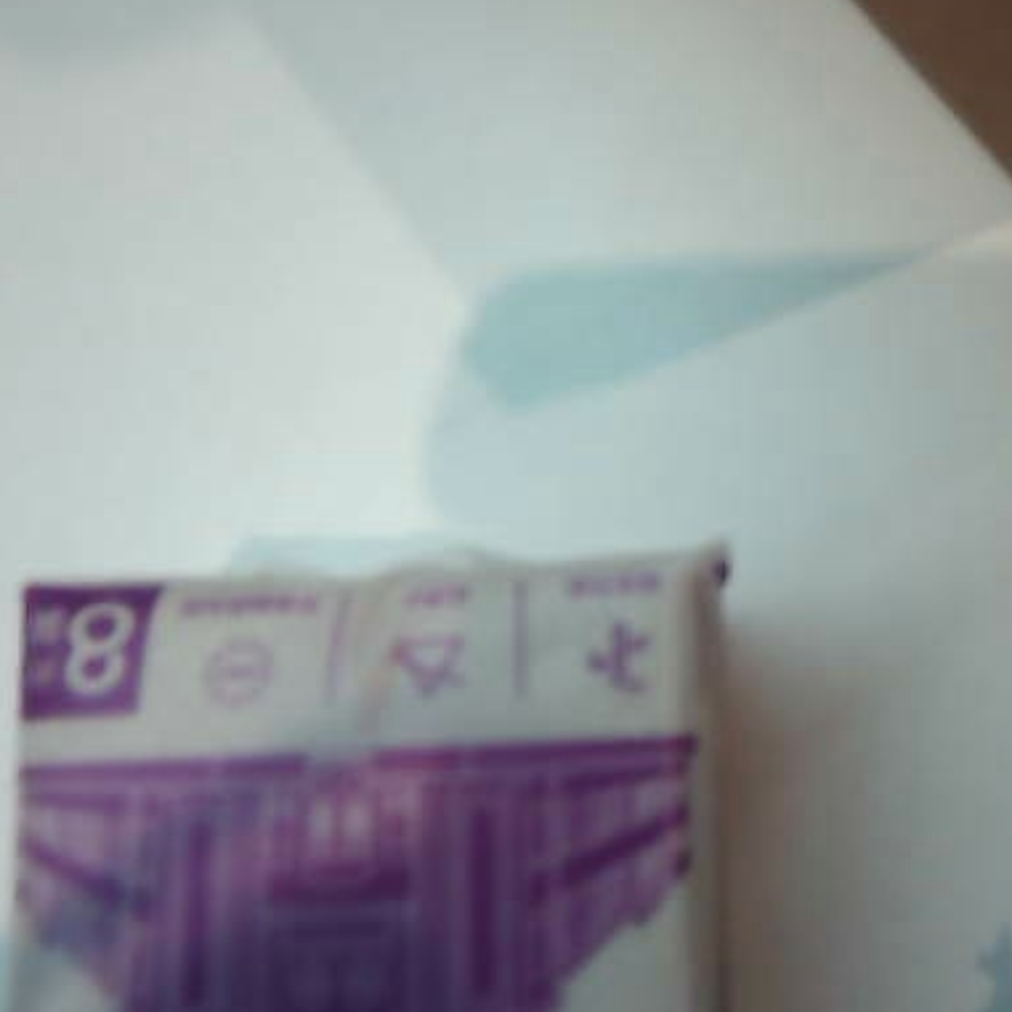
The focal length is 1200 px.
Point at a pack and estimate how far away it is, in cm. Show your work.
Position in the image: (367, 853)
Edge pixels: (17, 871), (715, 871)
Span in the image = 715 - 17 = 698 px
Actual span ≈ 4.7 cm
Distance from the camera = focal length · actual span / span in the image = 1200 · 4.7 / 698 = 8.1 cm
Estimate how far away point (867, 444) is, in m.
0.12
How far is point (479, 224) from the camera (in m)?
0.13
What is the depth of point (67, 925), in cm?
8.0
